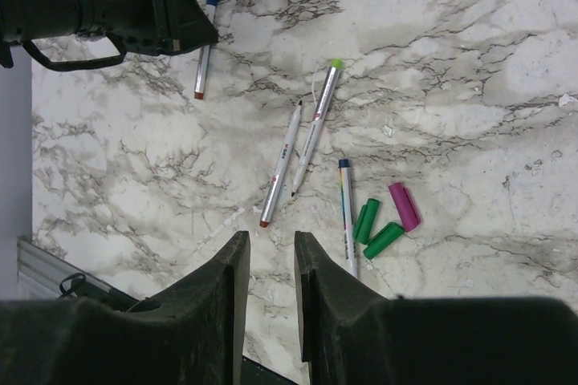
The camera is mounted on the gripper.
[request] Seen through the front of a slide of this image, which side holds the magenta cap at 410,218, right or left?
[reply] Right.
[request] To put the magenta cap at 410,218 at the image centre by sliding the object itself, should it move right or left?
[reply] Left.
